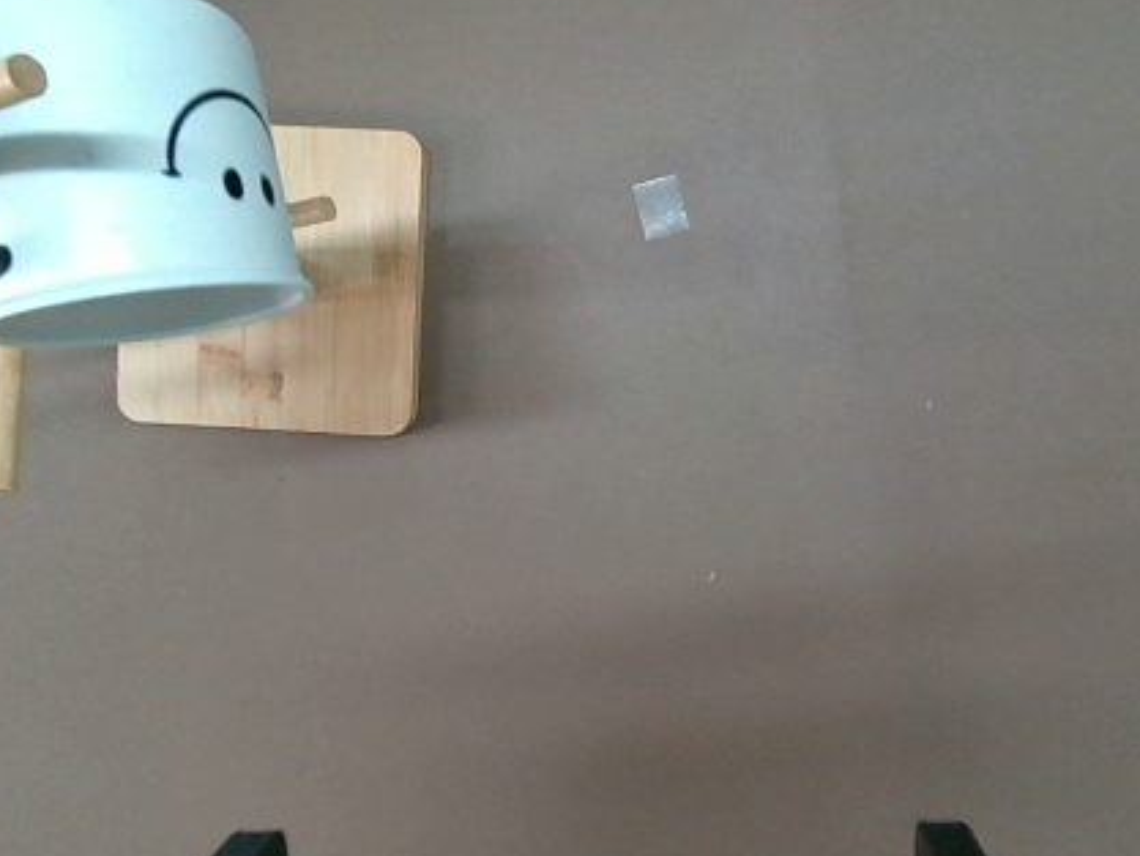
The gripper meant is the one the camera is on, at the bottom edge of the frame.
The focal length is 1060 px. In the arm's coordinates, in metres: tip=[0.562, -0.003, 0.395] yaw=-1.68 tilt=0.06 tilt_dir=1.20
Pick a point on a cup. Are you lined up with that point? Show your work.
Cup: at (116, 203)
Spot straight below the gripper: (700, 510)
Error right in the image ≈ -0.143 m
Error up in the image ≈ 0.123 m
Image right, in the arm's axes = (cos(yaw), sin(yaw)) = (cos(-1.68), sin(-1.68)) = (-0.109, -0.994)
Image up, in the arm's axes = (-sin(yaw), cos(yaw)) = (0.994, -0.109)
Move = error right · image right + error up · image up = -0.143 · (-0.109, -0.994) + 0.123 · (0.994, -0.109) = (0.138, 0.129) m
Goal = tip + move = (0.562, -0.003) + (0.138, 0.129) = (0.700, 0.126) m
Distance to move = √(0.138² + 0.129²) = 0.189 m
Lined up (within 0.02 m)? 0.189 ≥ 0.02, so no
